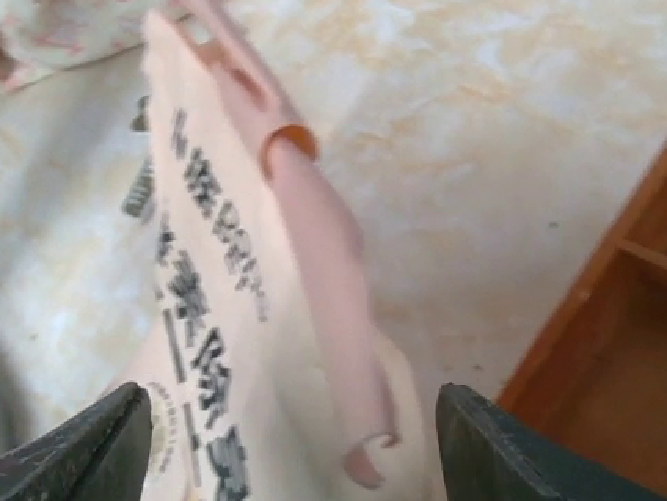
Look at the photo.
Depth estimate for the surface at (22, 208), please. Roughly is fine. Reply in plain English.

Looks like 56 centimeters.

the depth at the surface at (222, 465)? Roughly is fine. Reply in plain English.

The depth is 18 centimeters.

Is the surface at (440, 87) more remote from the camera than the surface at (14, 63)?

Nope

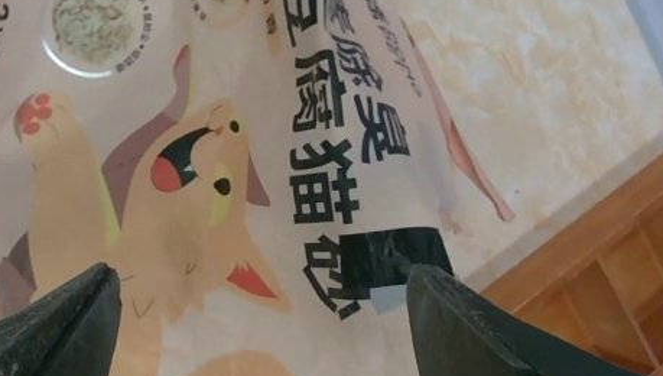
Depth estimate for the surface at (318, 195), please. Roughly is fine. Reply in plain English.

Looks like 21 centimeters.

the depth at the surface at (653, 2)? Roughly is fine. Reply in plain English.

The depth is 49 centimeters.

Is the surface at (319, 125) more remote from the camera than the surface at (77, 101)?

Nope

